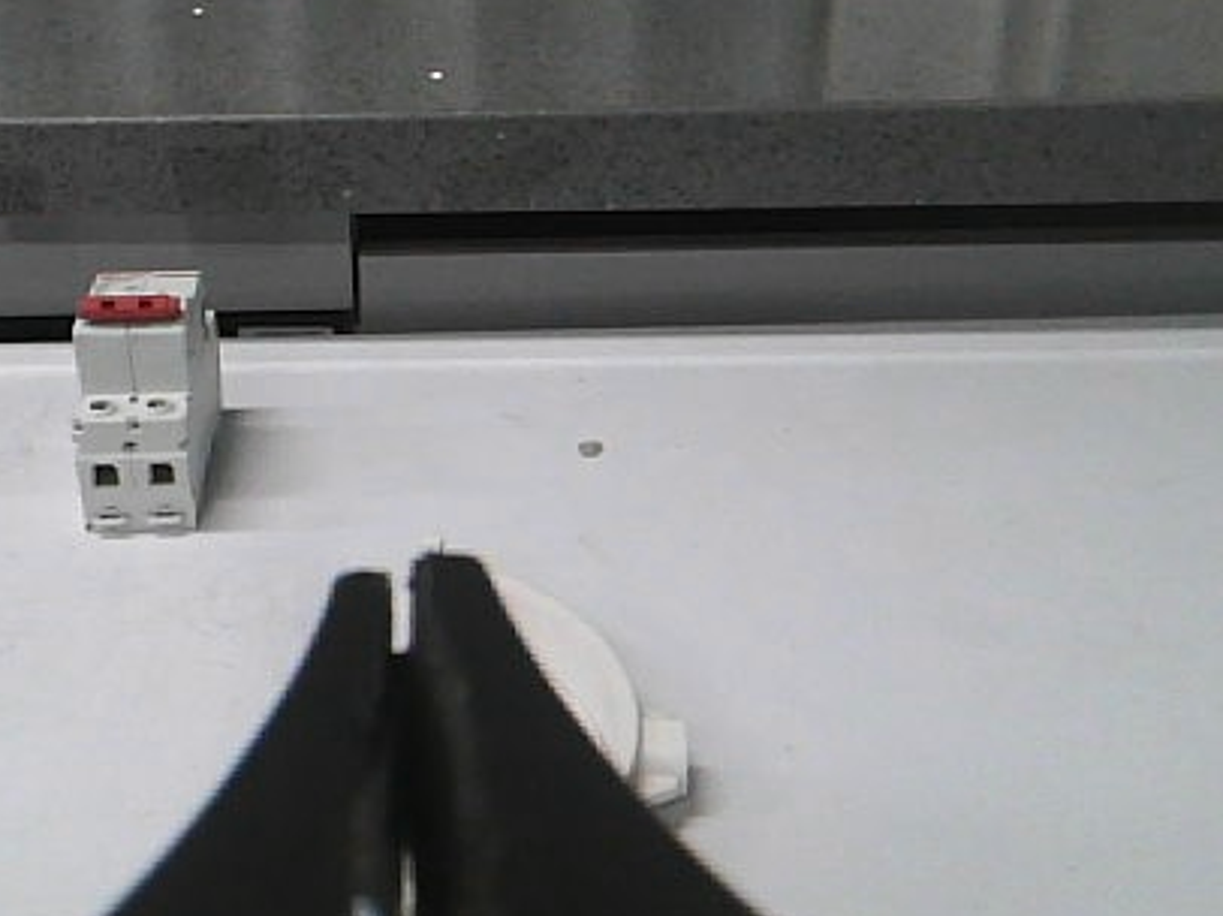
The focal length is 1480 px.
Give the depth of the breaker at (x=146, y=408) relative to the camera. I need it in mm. 459mm
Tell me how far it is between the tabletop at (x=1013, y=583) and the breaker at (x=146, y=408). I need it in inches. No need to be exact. 10in
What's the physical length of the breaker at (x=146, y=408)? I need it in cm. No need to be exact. 8cm
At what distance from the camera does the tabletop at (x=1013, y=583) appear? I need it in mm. 440mm
